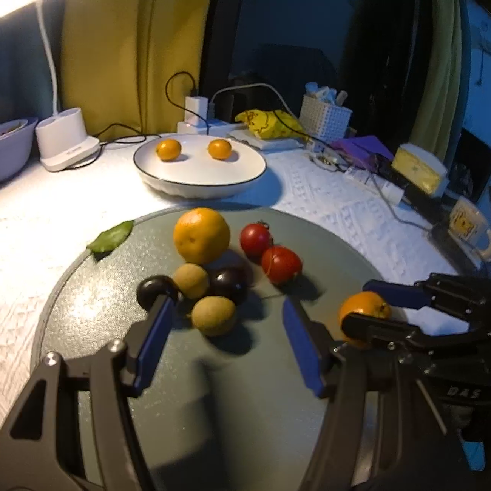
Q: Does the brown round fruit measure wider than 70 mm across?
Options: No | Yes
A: No
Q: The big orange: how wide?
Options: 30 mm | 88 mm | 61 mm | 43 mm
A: 43 mm
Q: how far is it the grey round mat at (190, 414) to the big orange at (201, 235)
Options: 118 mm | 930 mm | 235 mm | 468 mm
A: 118 mm
